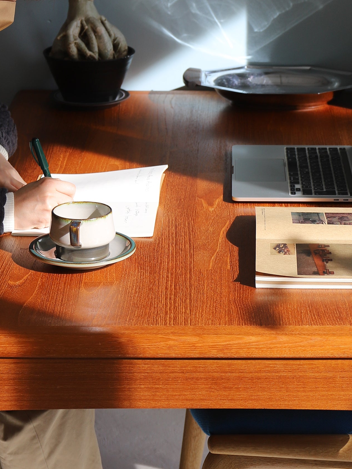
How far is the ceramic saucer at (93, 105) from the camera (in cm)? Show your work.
Edge pixels: (51, 100), (128, 98)
Actual size ≈ 18.8 cm
Apparent size = √((128 − 51)² + (100 − 98)²) = 77 px
Focal length ≈ 1060 px
Depth = focal length × actual size / apparent size = 1060 × 18.8 / 77 = 258.8 cm
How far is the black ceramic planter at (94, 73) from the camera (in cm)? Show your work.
Edge pixels: (43, 54), (134, 51)
Actual size ≈ 21.9 cm
Apparent size = √((134 − 43)² + (54 − 51)²) = 91 px
Depth = focal length × actual size / apparent size = 1060 × 21.9 / 91 = 255.1 cm
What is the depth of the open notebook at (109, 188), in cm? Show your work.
Edge pixels: (16, 229), (154, 229)
Actual size ≈ 25.2 cm
Apparent size = 154 − 16 = 138 px
Depth = focal length × actual size / apparent size = 1060 × 25.2 / 138 = 193.6 cm
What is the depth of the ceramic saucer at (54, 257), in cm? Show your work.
Edge pixels: (30, 251), (135, 249)
Actual size ≈ 16.6 cm
Apparent size = √((135 − 30)² + (251 − 249)²) = 105 px
Depth = focal length × actual size / apparent size = 1060 × 16.6 / 105 = 167.6 cm
